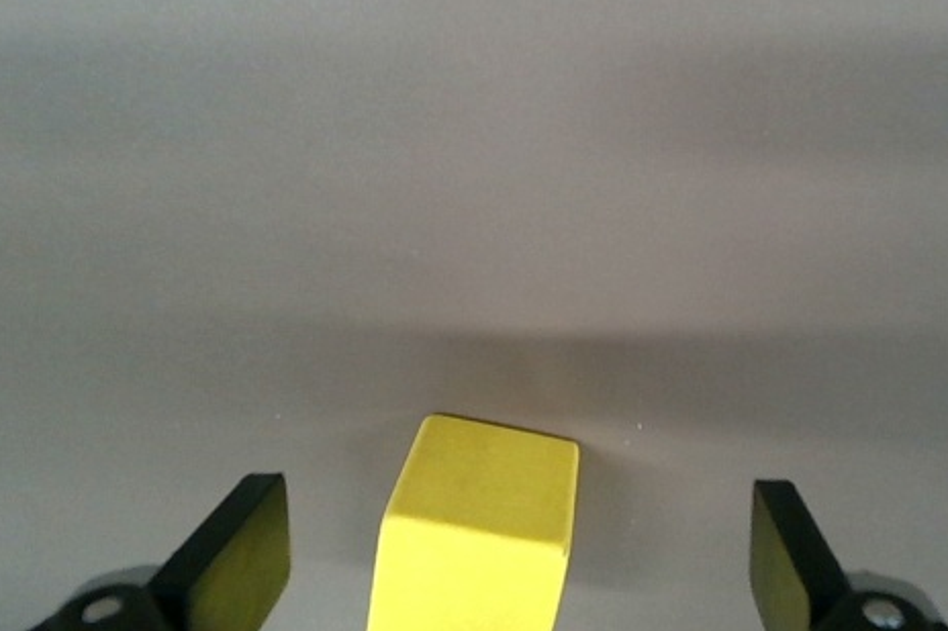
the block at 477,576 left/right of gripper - left
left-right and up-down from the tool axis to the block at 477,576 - 16 mm to the left, 41 mm down
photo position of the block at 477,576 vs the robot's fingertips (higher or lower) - lower
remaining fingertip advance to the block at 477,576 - 38 mm
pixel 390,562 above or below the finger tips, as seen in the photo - below
